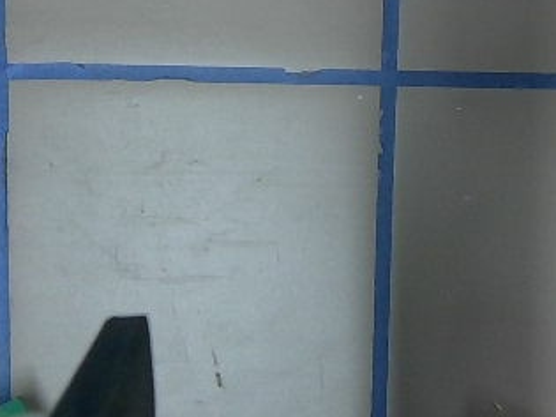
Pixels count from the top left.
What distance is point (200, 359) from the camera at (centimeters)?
~54.1 centimeters

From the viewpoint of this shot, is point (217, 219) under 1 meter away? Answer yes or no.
yes

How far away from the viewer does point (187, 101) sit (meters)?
~0.510 meters

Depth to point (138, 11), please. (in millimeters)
~502 millimeters

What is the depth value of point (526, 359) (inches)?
~20.6 inches

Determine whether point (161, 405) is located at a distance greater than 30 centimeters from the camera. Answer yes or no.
yes

